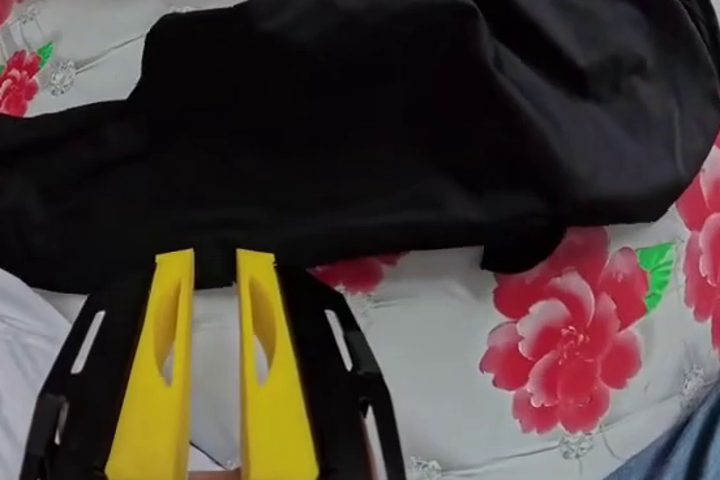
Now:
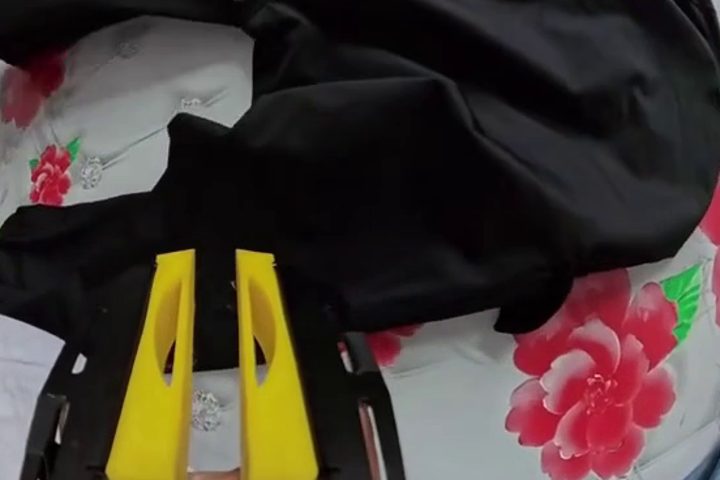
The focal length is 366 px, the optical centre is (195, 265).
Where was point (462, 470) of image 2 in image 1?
[436, 410]
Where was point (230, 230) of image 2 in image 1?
[210, 142]
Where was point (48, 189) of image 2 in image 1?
[13, 96]
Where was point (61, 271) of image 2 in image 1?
[21, 182]
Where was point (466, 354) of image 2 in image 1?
[449, 290]
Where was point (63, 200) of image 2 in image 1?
[28, 108]
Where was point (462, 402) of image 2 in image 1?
[441, 340]
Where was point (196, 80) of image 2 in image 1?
out of view
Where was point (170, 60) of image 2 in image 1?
out of view
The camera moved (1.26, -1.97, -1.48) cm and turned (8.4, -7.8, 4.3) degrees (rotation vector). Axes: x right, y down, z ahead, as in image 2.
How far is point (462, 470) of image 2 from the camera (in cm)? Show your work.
Match in image 1: (436, 410)
Lens distortion: too large to triangulate
Estimated depth ≈ 14.0 cm
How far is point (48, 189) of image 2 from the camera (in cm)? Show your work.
Match in image 1: (13, 96)
Lens distortion: too large to triangulate
Estimated depth ≈ 32.8 cm
